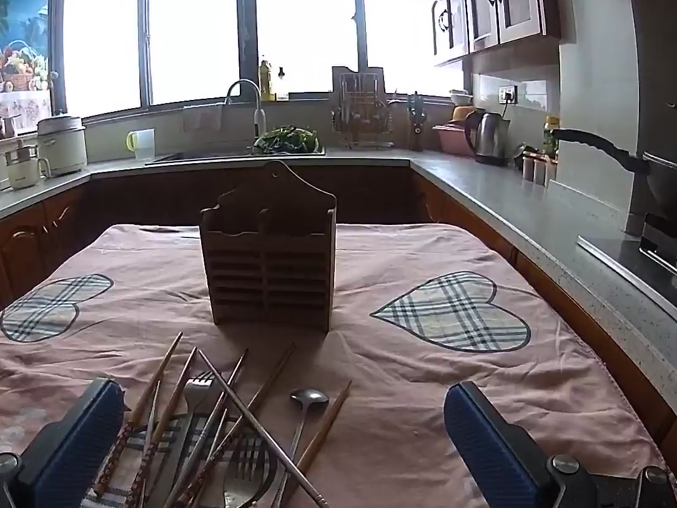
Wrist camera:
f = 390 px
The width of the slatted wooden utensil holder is 0.15 m.
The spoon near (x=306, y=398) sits 0.33 m from the camera.
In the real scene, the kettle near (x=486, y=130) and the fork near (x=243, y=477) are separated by 1.63 m, point to point.
